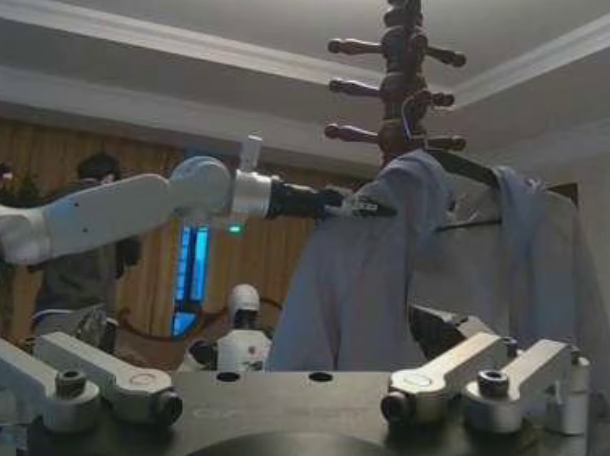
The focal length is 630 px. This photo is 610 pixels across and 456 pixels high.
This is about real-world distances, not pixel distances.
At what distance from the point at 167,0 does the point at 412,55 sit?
2513 mm

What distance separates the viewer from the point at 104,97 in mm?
4497

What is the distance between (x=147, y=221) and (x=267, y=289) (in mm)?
4641

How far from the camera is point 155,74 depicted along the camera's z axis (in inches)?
163.23

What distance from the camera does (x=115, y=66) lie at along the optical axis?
404.9 cm

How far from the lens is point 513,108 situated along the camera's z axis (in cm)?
448.6

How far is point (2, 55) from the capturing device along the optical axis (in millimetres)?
3937

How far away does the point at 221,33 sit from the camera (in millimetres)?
3688

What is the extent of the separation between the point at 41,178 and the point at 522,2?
357.5 cm

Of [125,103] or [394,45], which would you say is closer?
[394,45]

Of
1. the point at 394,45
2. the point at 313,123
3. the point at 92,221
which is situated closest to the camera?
the point at 92,221

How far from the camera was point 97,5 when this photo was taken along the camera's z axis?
3.378 metres

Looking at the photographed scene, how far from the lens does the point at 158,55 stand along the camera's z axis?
3802 mm

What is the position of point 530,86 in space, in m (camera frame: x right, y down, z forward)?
(1.384, -0.887, 4.036)

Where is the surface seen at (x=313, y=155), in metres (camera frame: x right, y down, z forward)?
(0.063, -0.598, 5.210)

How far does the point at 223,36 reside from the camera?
3.713 meters

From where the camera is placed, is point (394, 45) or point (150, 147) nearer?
point (394, 45)

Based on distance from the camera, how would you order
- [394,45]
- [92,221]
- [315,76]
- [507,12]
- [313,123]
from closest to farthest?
[92,221], [394,45], [507,12], [315,76], [313,123]

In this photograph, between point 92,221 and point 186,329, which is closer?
point 92,221

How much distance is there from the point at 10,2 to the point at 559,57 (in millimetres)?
3109

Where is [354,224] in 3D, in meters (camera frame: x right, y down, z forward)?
(0.071, -0.006, 0.973)

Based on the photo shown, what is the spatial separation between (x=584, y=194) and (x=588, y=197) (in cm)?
3.7

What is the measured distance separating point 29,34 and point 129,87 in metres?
0.993
